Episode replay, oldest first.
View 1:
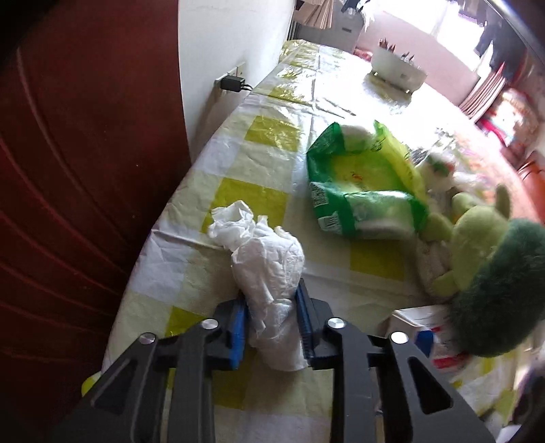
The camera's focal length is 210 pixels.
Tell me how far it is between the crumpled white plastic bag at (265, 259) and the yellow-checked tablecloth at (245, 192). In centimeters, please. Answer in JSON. {"result_cm": 7.9}
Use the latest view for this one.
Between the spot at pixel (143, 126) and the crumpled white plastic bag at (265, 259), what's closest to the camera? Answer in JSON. {"result": "crumpled white plastic bag at (265, 259)"}
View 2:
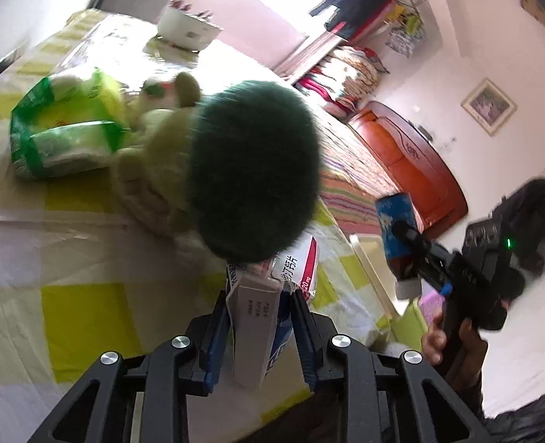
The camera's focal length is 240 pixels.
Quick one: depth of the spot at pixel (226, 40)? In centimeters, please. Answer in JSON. {"result_cm": 219.0}
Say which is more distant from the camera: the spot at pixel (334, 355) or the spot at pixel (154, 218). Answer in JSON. {"result": "spot at pixel (154, 218)"}
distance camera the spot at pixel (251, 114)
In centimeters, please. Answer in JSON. {"result_cm": 7.7}
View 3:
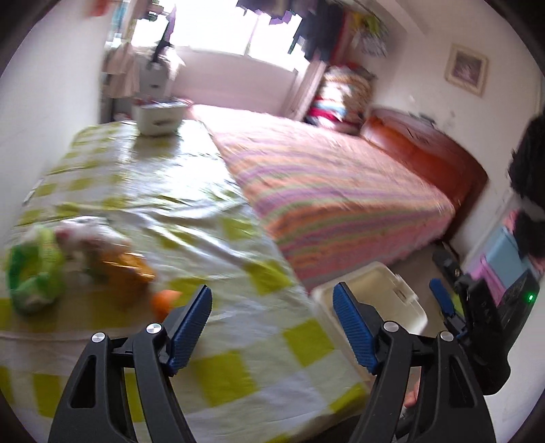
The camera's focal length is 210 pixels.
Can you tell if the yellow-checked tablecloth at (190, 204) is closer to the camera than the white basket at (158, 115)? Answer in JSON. {"result": true}
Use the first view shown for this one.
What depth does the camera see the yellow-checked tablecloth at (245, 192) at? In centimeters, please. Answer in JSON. {"result_cm": 16.5}
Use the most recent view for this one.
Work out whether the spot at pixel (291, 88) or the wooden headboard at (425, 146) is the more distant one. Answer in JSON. {"result": "spot at pixel (291, 88)"}
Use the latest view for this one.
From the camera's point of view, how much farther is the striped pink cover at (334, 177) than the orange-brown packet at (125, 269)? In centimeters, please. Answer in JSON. {"result_cm": 52.2}
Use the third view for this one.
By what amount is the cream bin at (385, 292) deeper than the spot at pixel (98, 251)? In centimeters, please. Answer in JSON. {"result_cm": 19.2}
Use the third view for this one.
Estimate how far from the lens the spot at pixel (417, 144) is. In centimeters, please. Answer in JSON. {"result_cm": 172.5}
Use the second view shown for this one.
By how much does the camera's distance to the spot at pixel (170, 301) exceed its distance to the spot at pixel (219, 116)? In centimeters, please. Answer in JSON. {"result_cm": 6.6}
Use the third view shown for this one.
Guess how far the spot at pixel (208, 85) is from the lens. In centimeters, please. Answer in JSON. {"result_cm": 209.2}
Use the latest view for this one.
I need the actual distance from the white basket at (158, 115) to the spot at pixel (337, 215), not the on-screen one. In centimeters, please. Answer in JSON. {"result_cm": 67.0}
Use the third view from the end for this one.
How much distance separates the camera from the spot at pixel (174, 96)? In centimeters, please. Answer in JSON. {"result_cm": 14.8}
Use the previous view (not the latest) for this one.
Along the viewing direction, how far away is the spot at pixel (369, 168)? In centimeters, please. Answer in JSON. {"result_cm": 142.5}
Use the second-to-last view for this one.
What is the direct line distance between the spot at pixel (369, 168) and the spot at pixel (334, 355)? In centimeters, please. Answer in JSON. {"result_cm": 153.2}
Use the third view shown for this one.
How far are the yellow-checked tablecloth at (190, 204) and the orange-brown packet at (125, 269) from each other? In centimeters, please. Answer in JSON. {"result_cm": 21.5}
